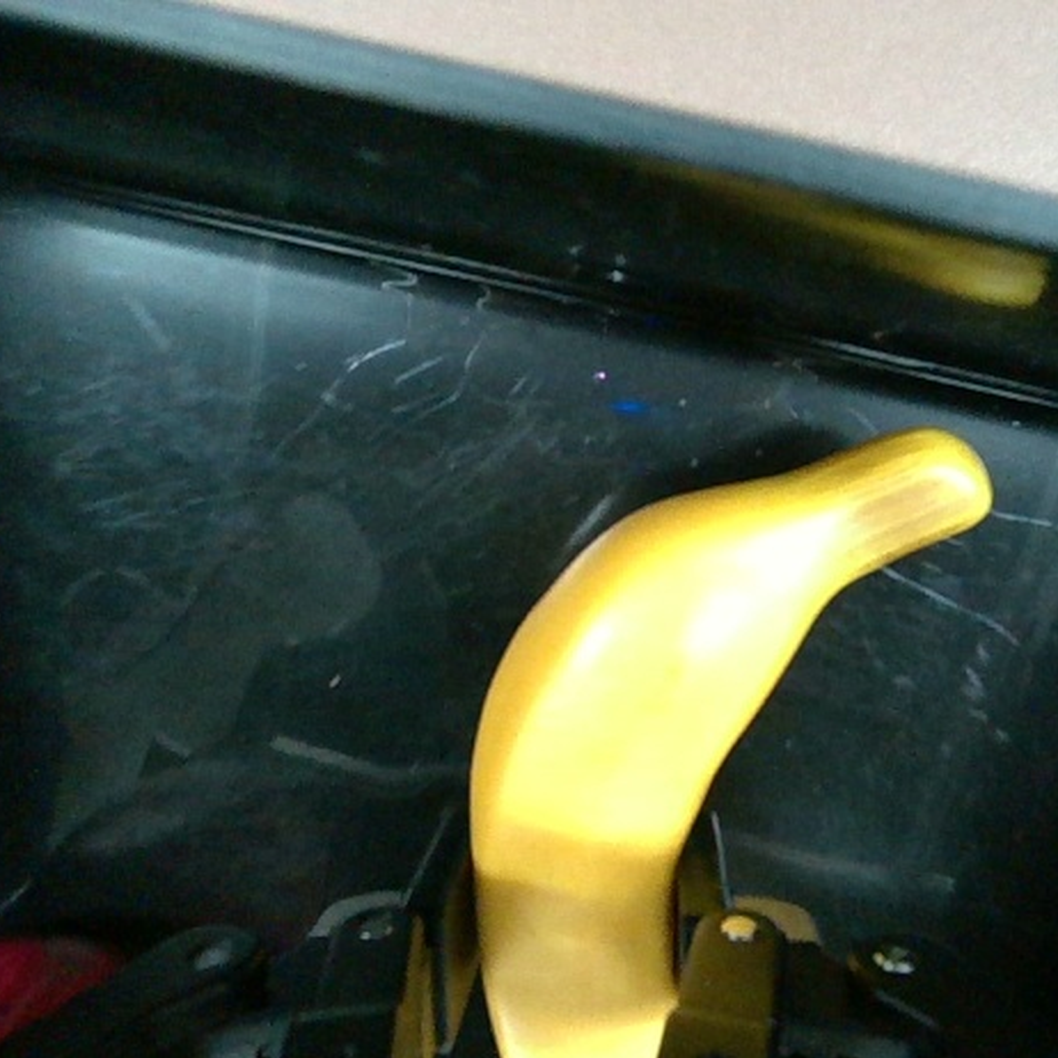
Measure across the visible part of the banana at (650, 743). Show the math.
True span ≈ 10.0 cm
Edge pixels: (490, 1017), (816, 462)
Apparent span = √((816 − 490)² + (1017 − 462)²) = 644 px
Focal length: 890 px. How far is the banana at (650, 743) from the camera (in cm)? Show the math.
Depth = focal length × true span / apparent span = 890 × 10.0 / 644 = 13.8 cm
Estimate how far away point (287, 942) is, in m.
0.19
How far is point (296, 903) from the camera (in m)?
0.19
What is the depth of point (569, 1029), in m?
0.14
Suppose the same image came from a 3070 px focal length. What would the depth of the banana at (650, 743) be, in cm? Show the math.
Depth = focal length × true span / apparent span = 3070 × 10.0 / 644 = 47.7 cm
